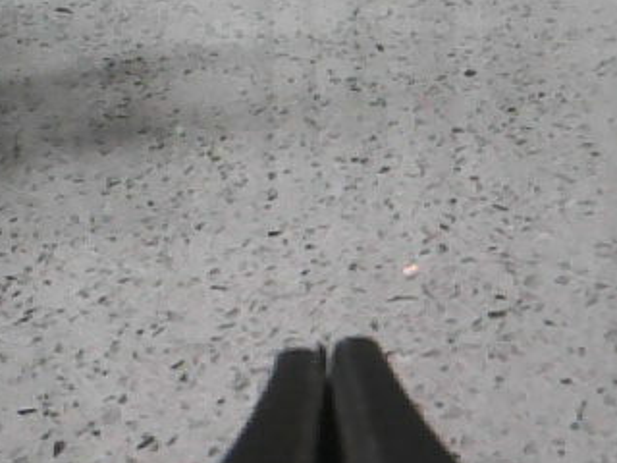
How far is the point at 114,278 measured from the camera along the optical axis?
0.195 m

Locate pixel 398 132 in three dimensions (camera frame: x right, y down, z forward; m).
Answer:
(0.021, -0.024, 0.222)

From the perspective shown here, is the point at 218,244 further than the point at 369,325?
Yes

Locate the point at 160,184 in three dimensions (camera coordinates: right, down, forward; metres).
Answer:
(-0.034, -0.011, 0.217)

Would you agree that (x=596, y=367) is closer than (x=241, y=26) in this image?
Yes

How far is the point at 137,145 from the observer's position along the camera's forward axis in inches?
9.02

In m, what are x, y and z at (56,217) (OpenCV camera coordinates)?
(-0.056, -0.003, 0.212)

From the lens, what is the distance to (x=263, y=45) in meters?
0.259

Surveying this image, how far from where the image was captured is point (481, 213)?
198mm

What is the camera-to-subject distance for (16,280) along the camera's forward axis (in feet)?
0.648

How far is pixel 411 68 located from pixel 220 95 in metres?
0.050

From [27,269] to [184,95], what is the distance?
67 mm

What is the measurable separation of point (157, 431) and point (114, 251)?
0.160ft

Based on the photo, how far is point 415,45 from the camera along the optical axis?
25.1cm

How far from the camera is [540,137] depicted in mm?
215

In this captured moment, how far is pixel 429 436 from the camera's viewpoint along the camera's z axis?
9.1 centimetres

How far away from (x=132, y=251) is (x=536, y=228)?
0.277 feet

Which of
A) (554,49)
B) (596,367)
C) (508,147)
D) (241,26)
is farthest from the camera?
(241,26)

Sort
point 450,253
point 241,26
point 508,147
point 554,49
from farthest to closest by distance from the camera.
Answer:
1. point 241,26
2. point 554,49
3. point 508,147
4. point 450,253

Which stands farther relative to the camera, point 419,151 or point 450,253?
point 419,151

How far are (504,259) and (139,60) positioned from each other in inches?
4.86

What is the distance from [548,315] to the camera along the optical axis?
17.5 centimetres

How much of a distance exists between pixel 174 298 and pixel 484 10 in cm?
12.9
